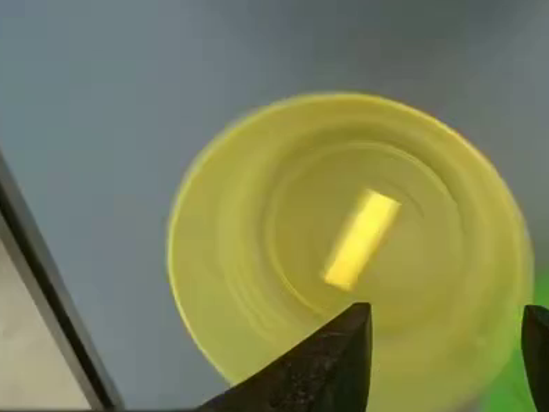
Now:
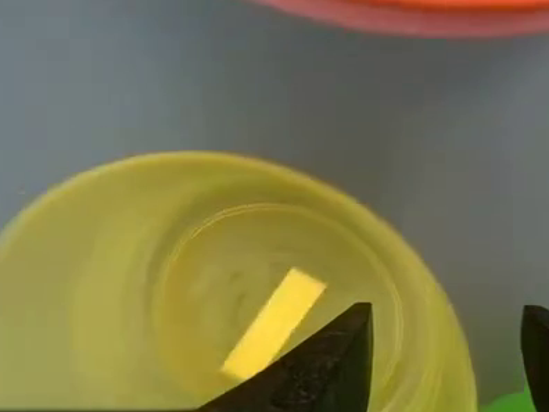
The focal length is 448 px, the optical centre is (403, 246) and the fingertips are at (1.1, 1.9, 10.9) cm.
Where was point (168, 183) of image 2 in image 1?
[281, 131]
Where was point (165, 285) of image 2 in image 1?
[274, 220]
